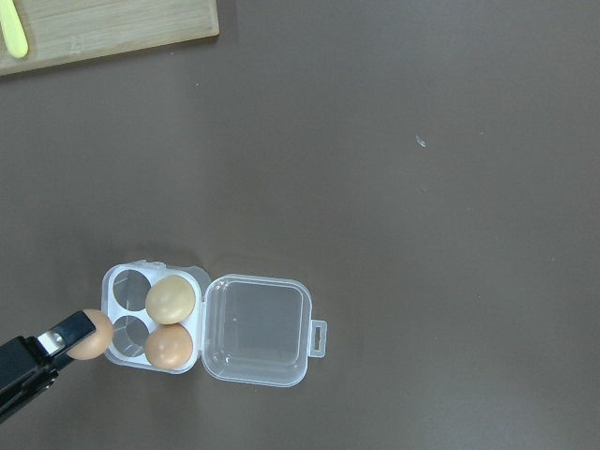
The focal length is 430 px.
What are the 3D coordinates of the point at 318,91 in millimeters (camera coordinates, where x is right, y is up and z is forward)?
(16, 123, 403)

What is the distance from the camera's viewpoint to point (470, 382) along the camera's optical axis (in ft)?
1.334

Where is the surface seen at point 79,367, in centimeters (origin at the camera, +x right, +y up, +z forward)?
(-24.6, -16.0, 47.9)

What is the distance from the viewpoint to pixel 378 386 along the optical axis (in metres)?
0.422

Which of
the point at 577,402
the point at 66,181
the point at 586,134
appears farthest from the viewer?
the point at 66,181

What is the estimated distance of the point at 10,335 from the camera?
0.491 meters

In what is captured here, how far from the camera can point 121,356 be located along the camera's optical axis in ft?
1.404

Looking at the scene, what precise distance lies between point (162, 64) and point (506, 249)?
14.54 inches

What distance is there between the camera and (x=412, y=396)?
41.8 centimetres

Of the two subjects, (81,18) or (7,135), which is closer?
(81,18)

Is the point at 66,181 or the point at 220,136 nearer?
the point at 220,136

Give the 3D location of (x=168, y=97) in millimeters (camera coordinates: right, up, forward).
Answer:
(-132, 125, 429)

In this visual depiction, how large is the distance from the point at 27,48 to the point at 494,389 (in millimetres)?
557

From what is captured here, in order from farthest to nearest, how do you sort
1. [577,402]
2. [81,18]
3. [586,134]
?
[81,18] → [577,402] → [586,134]

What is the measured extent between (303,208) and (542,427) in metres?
0.300

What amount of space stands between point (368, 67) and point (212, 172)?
0.584 ft

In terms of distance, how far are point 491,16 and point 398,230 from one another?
0.200m

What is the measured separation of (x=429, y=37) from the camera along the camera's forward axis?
1.249 feet

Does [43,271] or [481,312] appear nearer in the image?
[481,312]

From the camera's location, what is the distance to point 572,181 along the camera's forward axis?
0.373m

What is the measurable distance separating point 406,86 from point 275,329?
262 mm

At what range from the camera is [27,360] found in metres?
0.312

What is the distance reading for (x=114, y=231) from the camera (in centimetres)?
45.5
